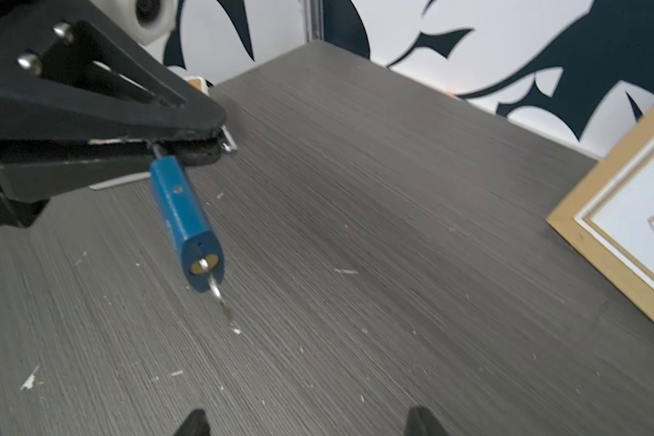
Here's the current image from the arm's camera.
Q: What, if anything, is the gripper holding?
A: A blue object with a metal tip.
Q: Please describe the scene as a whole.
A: The scene shows a grey surface with a streaked, wood-like grain, scattered with small pale flecks. A black mechanical gripper enters from the upper left with a blue item in its jaws, and part of a light wooden frame is visible at the right. Behind the surface stand white panels with bold dark leaf-like shapes.
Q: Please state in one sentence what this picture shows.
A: A black gripper holds a small blue object with a metal tip above a grey, wood-grained surface, with a light wooden frame at the right and a dark-and-white patterned backdrop behind.
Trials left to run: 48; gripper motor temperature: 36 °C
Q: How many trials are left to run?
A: There are 48 trials left to run.
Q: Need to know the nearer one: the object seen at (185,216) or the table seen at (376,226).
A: object seen at (185,216)
